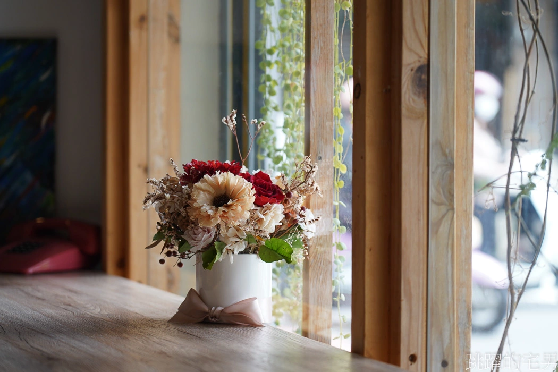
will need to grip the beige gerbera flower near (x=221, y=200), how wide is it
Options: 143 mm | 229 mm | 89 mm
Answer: 89 mm
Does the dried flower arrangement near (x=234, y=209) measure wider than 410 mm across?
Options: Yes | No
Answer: No
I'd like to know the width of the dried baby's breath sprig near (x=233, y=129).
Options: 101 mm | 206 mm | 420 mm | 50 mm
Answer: 50 mm
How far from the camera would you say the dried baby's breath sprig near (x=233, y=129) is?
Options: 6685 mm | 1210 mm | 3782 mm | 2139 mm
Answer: 1210 mm
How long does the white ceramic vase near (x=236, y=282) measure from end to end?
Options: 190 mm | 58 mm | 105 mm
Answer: 105 mm
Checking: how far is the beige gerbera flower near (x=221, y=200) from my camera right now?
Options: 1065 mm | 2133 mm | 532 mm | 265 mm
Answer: 1065 mm
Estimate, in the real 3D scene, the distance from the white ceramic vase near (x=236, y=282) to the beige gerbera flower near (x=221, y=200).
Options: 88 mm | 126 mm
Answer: 126 mm
